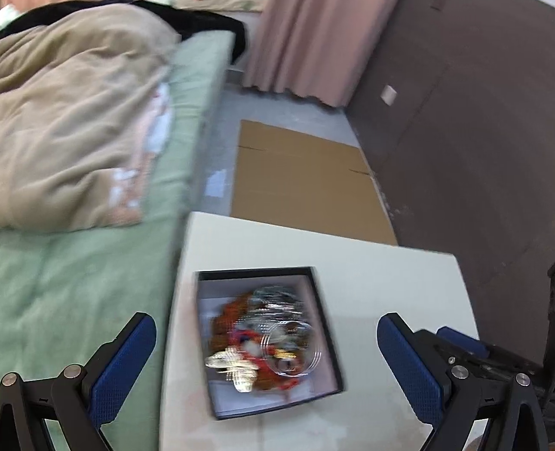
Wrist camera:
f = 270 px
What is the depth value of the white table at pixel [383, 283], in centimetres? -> I'd say 32.2 centimetres.
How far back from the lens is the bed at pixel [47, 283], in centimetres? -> 19.5 centimetres from the camera.
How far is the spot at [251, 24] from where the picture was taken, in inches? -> I'd say 46.2 inches.
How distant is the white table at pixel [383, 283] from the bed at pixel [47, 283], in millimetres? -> About 401 millimetres, straight-line.
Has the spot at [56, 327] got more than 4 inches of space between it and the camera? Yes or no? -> Yes
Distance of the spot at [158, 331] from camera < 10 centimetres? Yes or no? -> No
